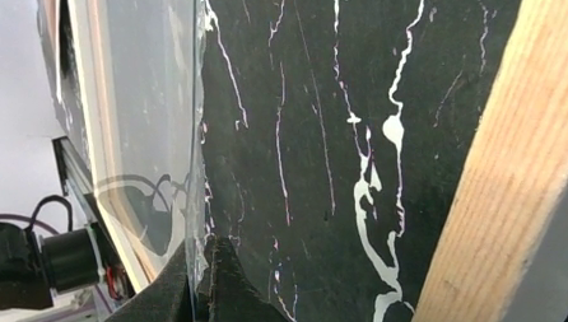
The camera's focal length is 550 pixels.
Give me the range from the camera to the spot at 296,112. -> Around 167 millimeters
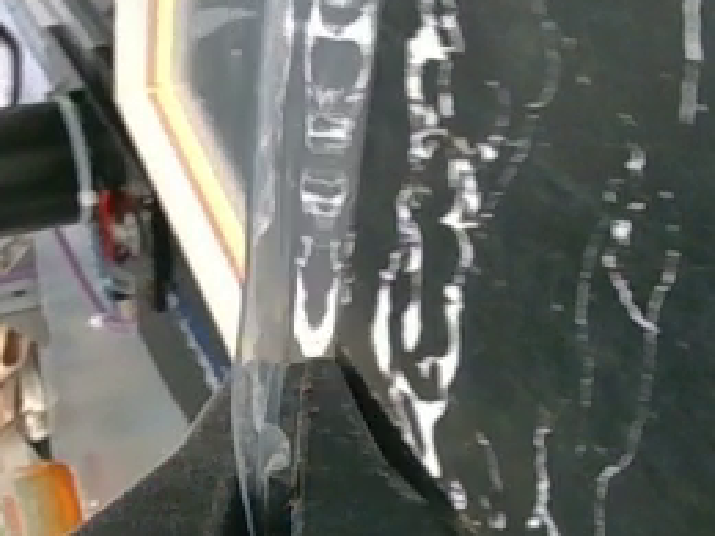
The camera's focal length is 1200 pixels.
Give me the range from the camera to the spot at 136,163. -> Around 525 millimeters
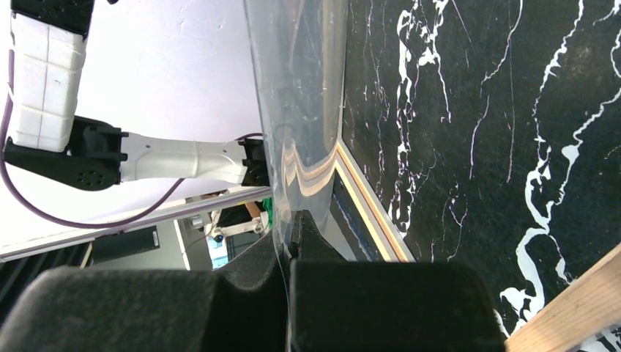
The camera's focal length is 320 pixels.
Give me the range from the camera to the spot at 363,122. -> Around 350 millimeters
